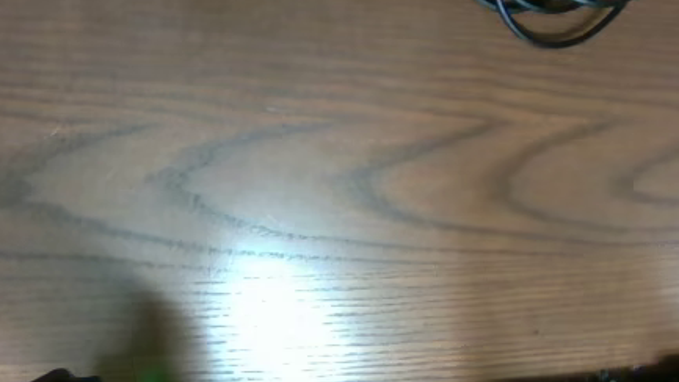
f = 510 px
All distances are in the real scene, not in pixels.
- d(the spot at (22, 332), the spot at (74, 198)): 0.094 metres.
- estimated 3D distance, the spot at (290, 213) to the spot at (314, 335): 0.089 metres.
- estimated depth of the spot at (261, 75): 0.294 metres.
- camera-to-spot at (314, 335) distance: 0.343 metres.
- the spot at (237, 14) depth estimate: 0.283 metres.
